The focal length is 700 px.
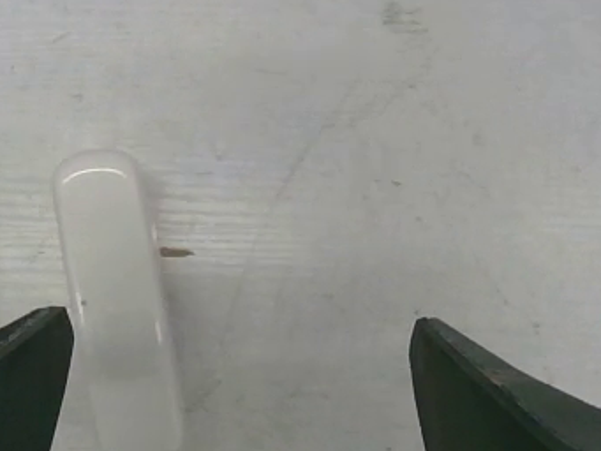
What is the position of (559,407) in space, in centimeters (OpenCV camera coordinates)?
(3.5, 2.5, 9.5)

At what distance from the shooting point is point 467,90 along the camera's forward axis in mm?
285

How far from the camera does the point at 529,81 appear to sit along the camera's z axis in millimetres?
290

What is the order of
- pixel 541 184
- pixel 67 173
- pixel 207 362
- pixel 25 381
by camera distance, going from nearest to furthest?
1. pixel 25 381
2. pixel 67 173
3. pixel 207 362
4. pixel 541 184

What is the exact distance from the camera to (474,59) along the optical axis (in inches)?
11.29

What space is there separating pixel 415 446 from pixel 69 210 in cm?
15.8

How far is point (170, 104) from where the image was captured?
0.871 feet

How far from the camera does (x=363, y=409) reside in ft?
0.88

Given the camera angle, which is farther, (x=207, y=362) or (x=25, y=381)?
(x=207, y=362)

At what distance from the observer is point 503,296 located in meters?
0.28

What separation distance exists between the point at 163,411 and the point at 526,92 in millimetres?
191

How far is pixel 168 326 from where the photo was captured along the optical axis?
0.22 m

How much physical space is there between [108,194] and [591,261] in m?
0.19

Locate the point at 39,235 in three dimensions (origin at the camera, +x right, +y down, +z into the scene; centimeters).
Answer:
(-9.8, 0.4, 25.4)

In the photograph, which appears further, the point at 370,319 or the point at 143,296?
the point at 370,319

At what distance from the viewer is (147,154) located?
263 millimetres

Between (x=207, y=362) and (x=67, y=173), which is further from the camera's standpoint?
(x=207, y=362)

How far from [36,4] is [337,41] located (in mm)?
117

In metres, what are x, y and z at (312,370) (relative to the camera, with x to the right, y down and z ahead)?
(0.004, 0.056, 0.265)

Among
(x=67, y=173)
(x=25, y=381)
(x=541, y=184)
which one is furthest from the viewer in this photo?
(x=541, y=184)

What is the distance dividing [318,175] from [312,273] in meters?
0.04

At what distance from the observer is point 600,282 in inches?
11.30

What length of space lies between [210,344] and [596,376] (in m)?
0.16
